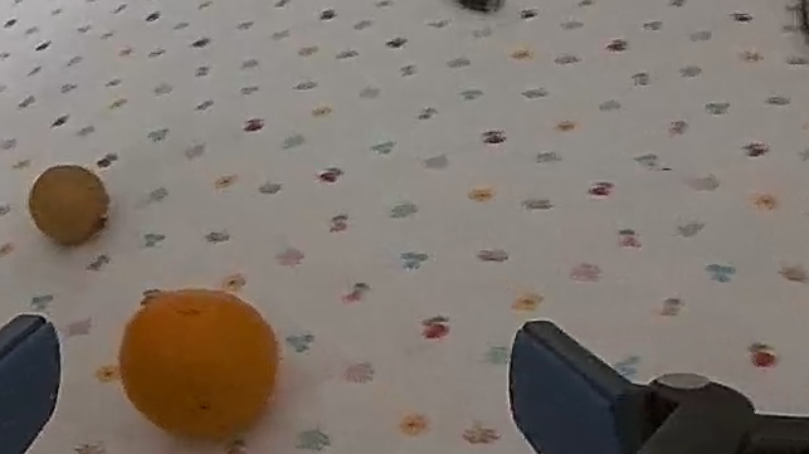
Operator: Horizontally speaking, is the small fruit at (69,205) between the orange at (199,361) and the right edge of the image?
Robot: No
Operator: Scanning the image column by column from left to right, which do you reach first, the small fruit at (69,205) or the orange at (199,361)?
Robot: The small fruit
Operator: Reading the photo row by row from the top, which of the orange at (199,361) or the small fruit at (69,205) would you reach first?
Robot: The small fruit
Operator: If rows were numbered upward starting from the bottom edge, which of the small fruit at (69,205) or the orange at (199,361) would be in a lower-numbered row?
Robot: The orange
